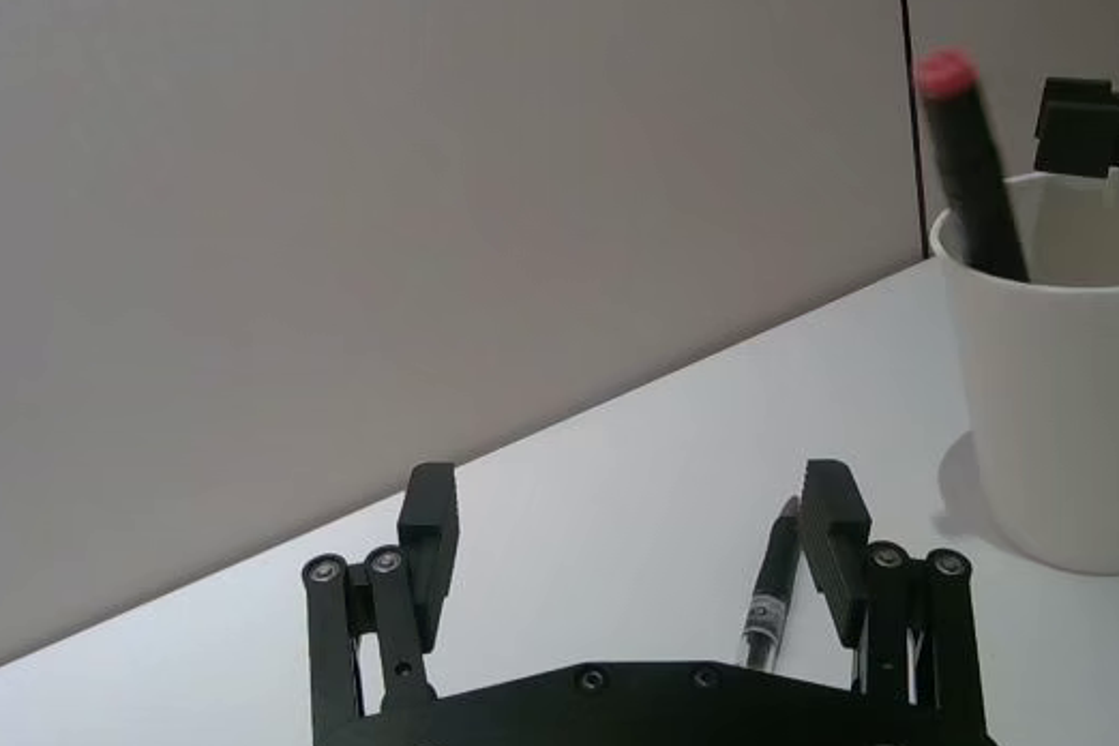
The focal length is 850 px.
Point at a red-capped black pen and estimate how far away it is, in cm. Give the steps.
Location: (970, 155)
Endpoints: (939, 176), (1002, 161)
Span in the image = sqrt((1002 - 939)^2 + (176 - 161)^2) = 65 px
Physical span: about 1.7 cm
Depth = focal length * physical span / span in the image = 850 * 1.7 / 65 = 22.2 cm
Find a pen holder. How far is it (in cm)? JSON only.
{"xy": [1090, 380], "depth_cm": 22.9}
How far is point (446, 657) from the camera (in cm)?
31.3
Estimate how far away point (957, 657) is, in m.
0.140
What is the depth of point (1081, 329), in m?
0.220
